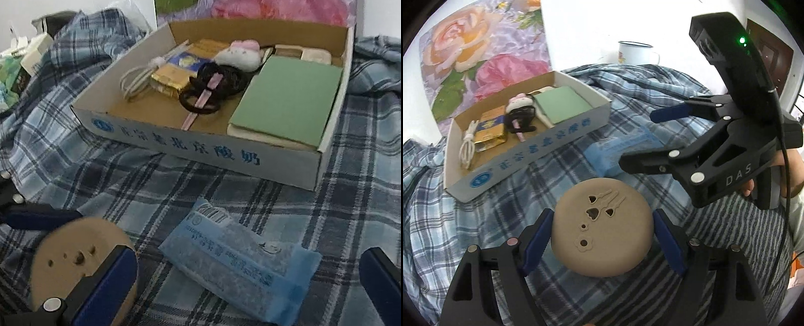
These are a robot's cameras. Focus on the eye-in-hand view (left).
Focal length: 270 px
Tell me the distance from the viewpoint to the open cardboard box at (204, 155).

18.4 cm.

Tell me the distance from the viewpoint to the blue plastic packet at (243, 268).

11.1 cm.

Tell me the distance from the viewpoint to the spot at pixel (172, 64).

27.4 cm.

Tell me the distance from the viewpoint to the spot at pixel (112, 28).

41.2 cm.

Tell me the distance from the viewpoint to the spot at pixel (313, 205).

15.1 cm.

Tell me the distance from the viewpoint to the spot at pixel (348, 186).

15.1 cm.

